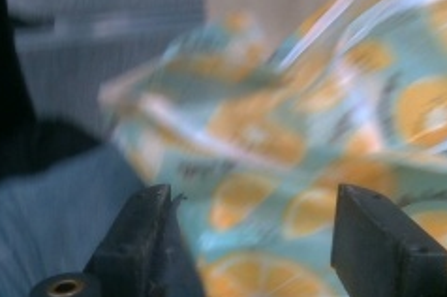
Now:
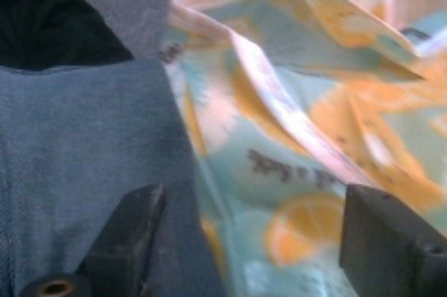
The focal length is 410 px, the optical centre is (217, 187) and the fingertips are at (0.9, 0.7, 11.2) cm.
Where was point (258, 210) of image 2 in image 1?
[200, 203]
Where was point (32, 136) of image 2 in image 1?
[47, 218]
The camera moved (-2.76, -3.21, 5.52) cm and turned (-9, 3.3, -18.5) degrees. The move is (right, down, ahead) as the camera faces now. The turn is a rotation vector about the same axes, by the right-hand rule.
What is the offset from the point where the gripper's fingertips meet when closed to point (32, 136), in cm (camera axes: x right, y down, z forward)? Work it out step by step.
Match in image 1: (47, 218)
Lens distortion: small
With the camera's turn undone = (47, 218) rotated by (9, -3.3, 18.5) degrees = (26, 93)
Disparity in y = 93 - 136 = -43 px
Pixels from centre = 93 - 187 = -94 px
Depth = (focal length * move down - pixels from centre * move ahead) / disparity = (410 * (-3.21) - (-94) * 5.52) / (-43) = (-1316.1 - (-518.88)) / (-43) = -797.22 / (-43) = 18.5 cm
Right of the camera = (x - centre x) * depth / focal length = (32 - 217) * 18.5 / 410 = -8.3 cm
Down from the camera = (y - centre y) * depth / focal length = (136 - 187) * 18.5 / 410 = -2.3 cm
From the fingertips = (right, down, depth) - fingertips = (-8.3, -2.3, 18.5) - (0.9, 0.7, 11.2) = (-9.2, -3.0, 7.3) cm
Is that point where the fingertips would close? no
